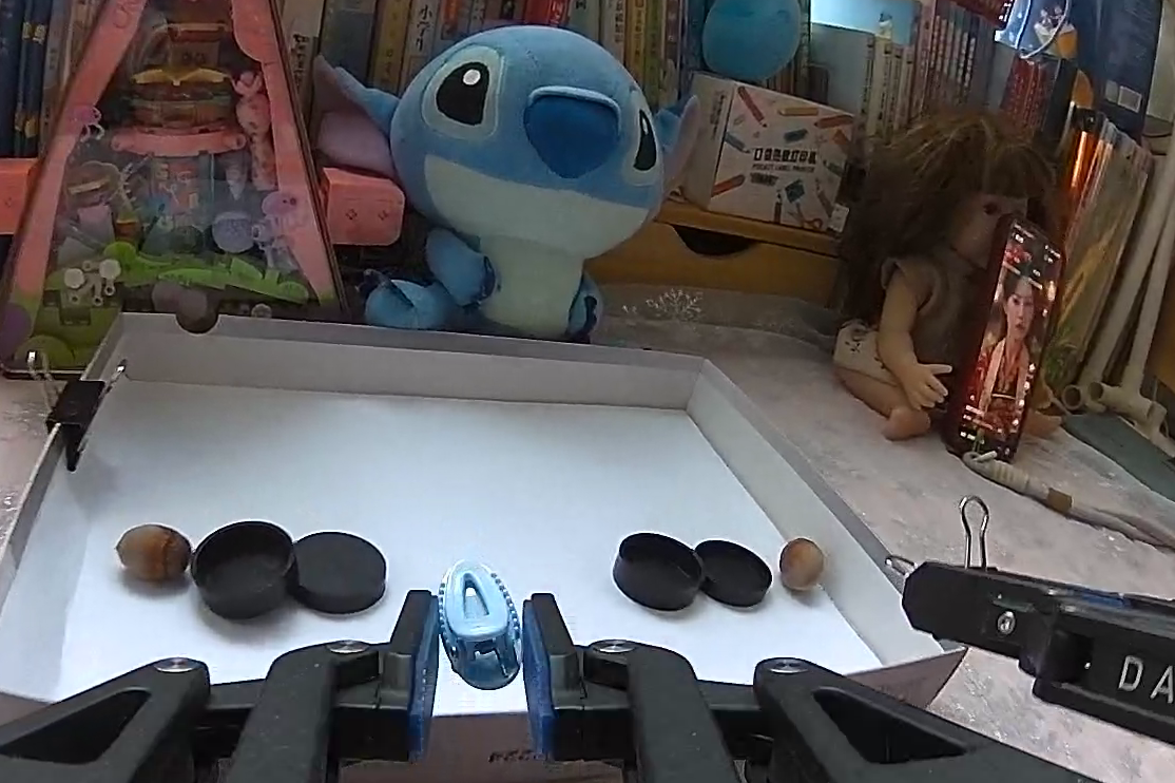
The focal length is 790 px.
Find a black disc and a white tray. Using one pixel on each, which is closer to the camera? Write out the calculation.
Black disc: pixel (335, 573), depth ≈ 24.9 cm
White tray: pixel (518, 458), depth ≈ 35.2 cm
Comparison: 24.9 < 35.2
Answer: black disc
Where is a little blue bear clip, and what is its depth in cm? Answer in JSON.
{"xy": [488, 659], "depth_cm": 13.6}
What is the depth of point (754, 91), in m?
0.50
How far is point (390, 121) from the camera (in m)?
0.40
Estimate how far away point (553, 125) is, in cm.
35.4
